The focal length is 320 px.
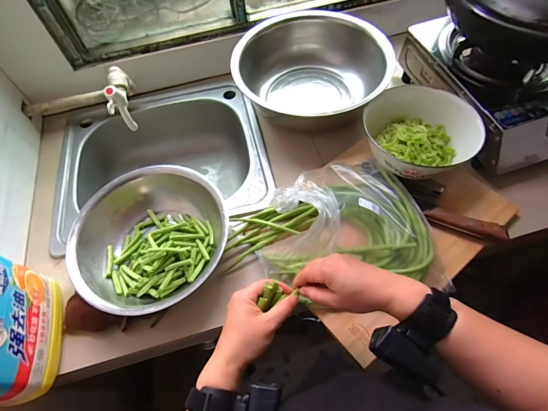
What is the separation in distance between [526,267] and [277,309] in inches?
34.16

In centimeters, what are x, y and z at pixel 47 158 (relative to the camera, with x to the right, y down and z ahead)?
(-51.2, -10.6, 72.7)

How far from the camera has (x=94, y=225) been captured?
553 millimetres

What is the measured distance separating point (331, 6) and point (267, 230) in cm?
60.2

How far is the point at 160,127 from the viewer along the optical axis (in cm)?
82.8

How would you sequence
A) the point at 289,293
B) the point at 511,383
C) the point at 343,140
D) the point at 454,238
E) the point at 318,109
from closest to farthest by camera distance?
1. the point at 511,383
2. the point at 289,293
3. the point at 454,238
4. the point at 343,140
5. the point at 318,109

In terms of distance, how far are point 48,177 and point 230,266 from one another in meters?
0.471

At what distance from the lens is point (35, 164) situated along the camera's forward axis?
0.716m

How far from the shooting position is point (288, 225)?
0.568 meters

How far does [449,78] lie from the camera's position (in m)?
0.648

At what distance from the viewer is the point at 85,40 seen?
741 mm

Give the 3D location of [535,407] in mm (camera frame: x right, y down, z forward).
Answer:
(238, 184, 293)

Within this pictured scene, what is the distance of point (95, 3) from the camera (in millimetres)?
841

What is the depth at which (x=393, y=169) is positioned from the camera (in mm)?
584

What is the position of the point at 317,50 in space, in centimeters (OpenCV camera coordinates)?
(9.7, -34.8, 72.3)

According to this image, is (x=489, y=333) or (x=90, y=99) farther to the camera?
(x=90, y=99)

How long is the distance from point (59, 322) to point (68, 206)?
0.811ft

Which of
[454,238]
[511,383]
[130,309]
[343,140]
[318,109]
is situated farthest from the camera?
[318,109]

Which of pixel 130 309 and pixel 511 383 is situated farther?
pixel 130 309

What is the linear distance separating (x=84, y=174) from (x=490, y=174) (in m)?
0.845

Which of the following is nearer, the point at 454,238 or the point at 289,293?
the point at 289,293

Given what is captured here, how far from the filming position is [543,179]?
66.1 cm

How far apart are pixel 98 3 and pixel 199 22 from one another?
0.307 meters
